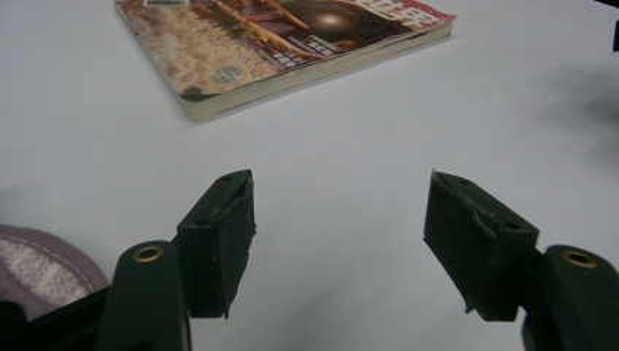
Of the two, the spot at [282, 79] and the spot at [259, 180], which one is farther back? Answer: The spot at [282, 79]
Give me the range from the camera to the spot at [577, 258]. Answer: Around 6 centimetres
Say the depth of the spot at [416, 163]. Answer: Around 19 centimetres
The spot at [355, 315] is how far from the camera? Answer: Around 13 centimetres
How far from the camera would you say the spot at [121, 107] is? Answer: Around 20 centimetres
what depth is the spot at [368, 155] at Answer: Around 19 centimetres
